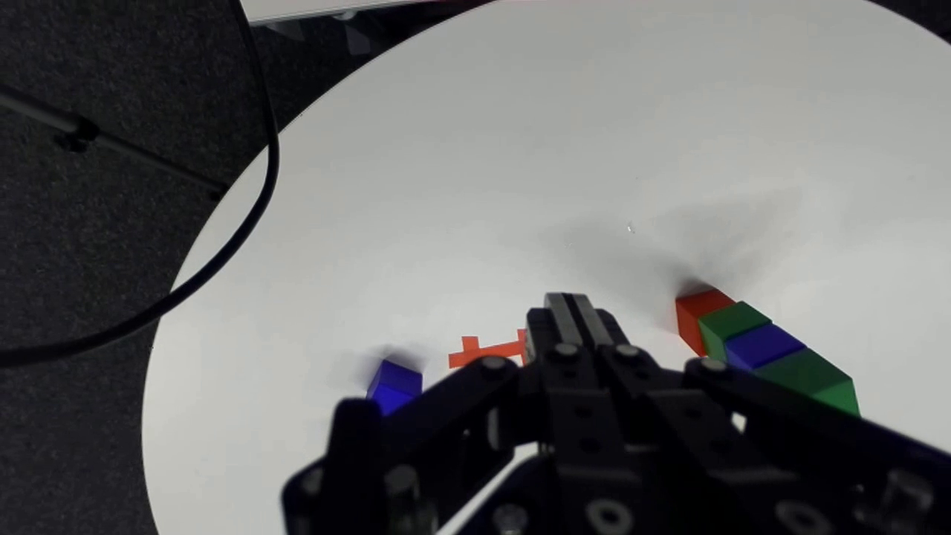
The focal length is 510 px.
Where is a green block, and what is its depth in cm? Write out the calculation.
Position in the image: (738, 318)
Endpoints: (704, 346), (750, 307)
Span in the image = √((750 - 704)² + (346 - 307)²) = 60 px
Actual span ≈ 5.9 cm
Distance = focal length · actual span / span in the image = 510 · 5.9 / 60 = 50.1 cm
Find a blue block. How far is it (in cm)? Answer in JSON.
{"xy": [761, 346], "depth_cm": 45.2}
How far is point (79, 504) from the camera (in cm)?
152.6
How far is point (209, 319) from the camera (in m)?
0.551
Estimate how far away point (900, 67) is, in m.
0.507
